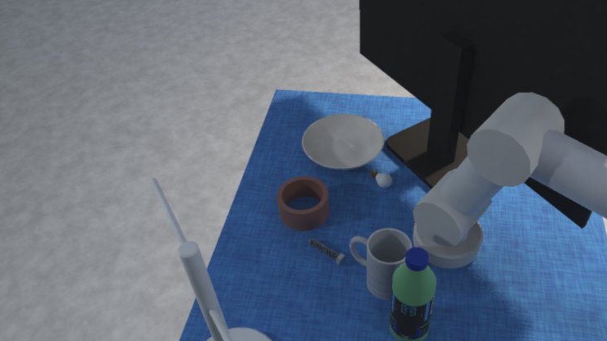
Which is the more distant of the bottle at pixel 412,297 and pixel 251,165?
pixel 251,165

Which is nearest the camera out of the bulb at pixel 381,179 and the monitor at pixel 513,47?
the monitor

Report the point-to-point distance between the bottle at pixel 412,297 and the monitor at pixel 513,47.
404 mm

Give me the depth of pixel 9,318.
1883 mm

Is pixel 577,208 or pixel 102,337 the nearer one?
pixel 577,208

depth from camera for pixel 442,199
828 mm

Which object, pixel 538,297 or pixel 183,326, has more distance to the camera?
pixel 183,326

